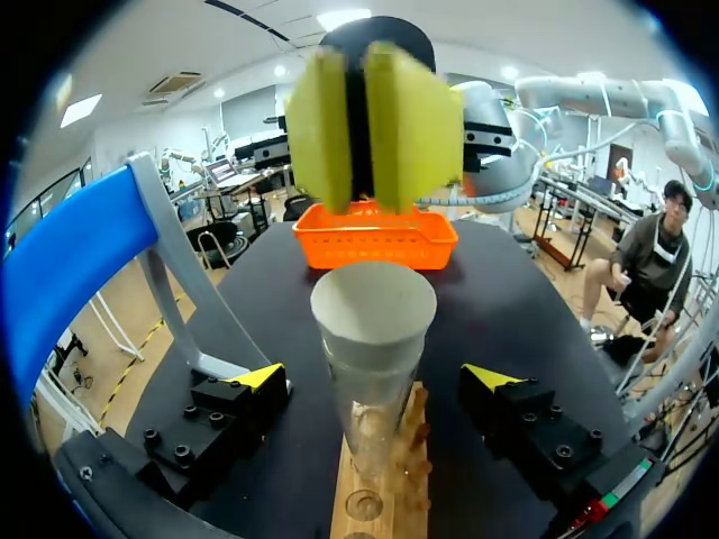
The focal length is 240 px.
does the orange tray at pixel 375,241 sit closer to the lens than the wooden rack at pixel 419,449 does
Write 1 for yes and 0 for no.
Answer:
0
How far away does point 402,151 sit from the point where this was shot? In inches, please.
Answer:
roughly 2.5 inches
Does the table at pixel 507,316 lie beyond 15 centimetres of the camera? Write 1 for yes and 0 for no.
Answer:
1
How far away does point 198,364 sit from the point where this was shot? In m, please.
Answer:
roughly 0.245 metres
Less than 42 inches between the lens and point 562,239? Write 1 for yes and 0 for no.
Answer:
0
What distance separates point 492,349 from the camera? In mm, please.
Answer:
roughly 281 millimetres
